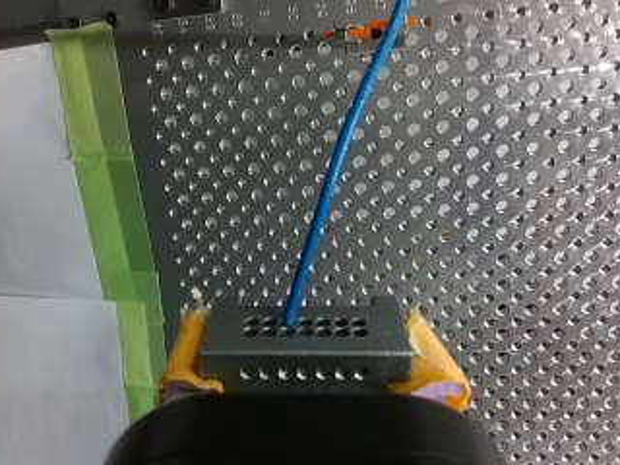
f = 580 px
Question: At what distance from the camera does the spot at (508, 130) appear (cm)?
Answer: 41.1 cm

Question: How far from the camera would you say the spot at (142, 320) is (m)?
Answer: 0.493 m

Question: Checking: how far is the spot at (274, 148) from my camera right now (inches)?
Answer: 17.2 in

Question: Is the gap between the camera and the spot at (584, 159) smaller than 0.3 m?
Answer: No

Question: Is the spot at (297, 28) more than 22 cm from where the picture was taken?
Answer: Yes

